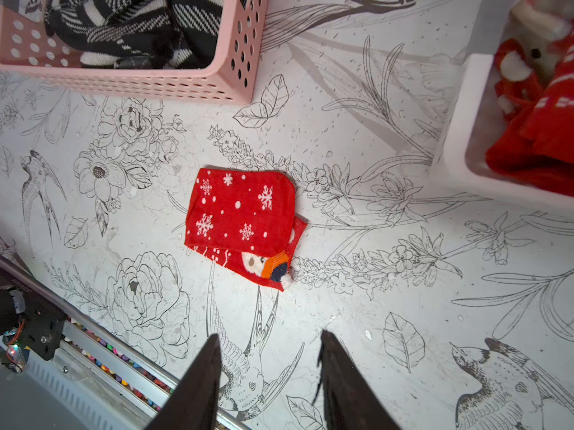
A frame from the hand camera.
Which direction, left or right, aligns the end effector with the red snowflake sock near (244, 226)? left
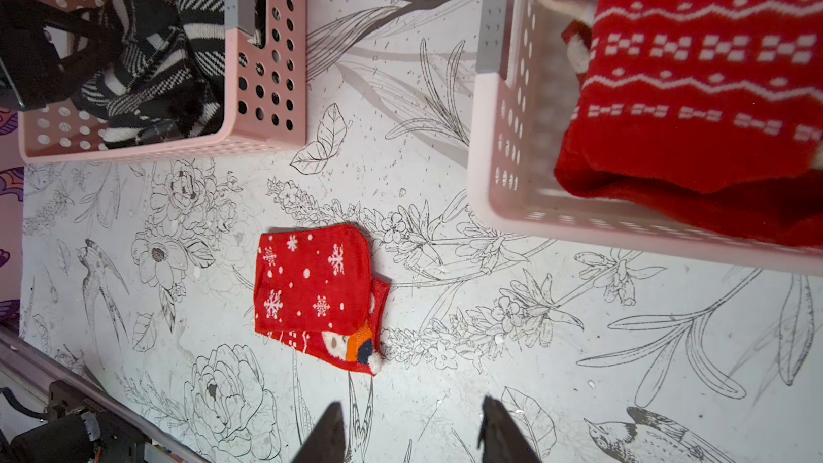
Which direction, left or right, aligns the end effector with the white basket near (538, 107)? right
